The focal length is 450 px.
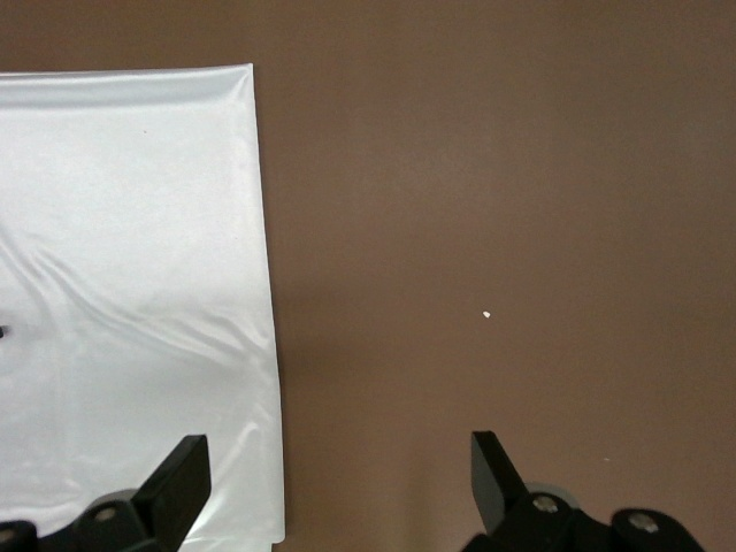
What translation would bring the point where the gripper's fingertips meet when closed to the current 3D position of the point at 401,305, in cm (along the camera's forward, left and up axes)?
(46.6, -5.5, 2.1)

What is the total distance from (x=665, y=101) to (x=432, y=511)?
0.677 metres

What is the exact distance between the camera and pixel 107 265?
0.605 meters

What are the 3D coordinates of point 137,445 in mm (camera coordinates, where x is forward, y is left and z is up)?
(637, 337, -242)

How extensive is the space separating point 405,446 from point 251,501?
0.242m

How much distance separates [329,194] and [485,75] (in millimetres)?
265

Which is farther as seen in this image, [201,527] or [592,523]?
[201,527]

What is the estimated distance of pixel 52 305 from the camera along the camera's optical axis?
1.993 feet

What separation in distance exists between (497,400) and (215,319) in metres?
0.422

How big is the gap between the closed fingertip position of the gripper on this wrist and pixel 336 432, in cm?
51.4

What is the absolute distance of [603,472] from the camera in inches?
26.47

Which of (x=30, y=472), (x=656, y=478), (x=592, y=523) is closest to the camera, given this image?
(x=592, y=523)

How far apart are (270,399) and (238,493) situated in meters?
0.154

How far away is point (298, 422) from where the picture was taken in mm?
644

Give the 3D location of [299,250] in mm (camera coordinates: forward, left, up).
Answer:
(615, 98, 38)

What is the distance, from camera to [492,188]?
24.19 inches

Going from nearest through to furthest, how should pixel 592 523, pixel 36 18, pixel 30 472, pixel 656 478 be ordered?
1. pixel 592 523
2. pixel 36 18
3. pixel 30 472
4. pixel 656 478

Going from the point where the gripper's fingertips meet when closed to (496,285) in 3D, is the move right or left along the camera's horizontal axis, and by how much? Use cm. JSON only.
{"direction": "right", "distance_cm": 18.9}

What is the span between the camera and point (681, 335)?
65.1cm

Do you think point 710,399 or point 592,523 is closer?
point 592,523

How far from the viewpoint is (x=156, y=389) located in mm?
628

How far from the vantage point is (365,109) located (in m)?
0.595

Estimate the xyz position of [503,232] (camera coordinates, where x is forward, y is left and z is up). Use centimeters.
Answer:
(62.2, -18.5, 6.3)

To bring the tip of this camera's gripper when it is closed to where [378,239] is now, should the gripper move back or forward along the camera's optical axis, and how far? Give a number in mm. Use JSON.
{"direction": "forward", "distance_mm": 453}

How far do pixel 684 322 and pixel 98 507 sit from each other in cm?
75.6

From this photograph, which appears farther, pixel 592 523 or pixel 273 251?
pixel 273 251

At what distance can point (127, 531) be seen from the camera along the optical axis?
0.098 m
